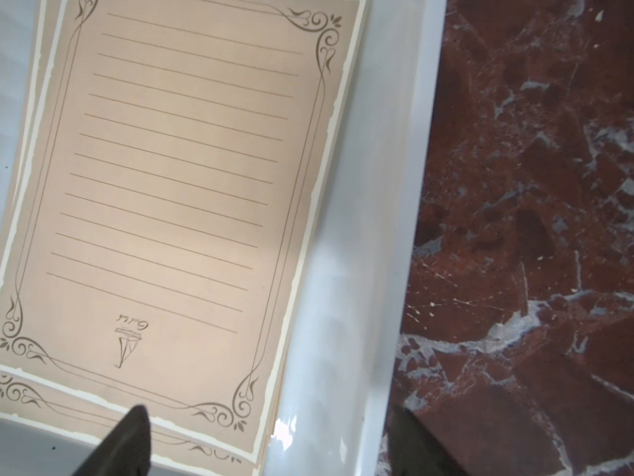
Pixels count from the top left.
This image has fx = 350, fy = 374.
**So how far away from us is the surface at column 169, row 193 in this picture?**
About 19.8 cm

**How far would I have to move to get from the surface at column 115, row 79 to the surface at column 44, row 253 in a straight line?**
About 11.1 cm

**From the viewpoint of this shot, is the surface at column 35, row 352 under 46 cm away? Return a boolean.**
True

